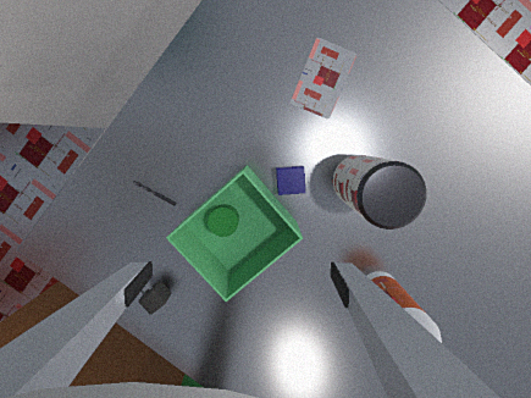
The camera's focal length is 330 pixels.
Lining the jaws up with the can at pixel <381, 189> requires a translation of 12.0 cm to the right and 0.8 cm up.
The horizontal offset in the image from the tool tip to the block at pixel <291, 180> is 4.4 cm to the right.
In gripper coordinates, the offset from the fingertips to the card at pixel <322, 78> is 8.3 cm to the right, 12.7 cm up and 28.8 cm forward.
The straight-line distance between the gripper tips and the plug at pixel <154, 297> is 31.9 cm.
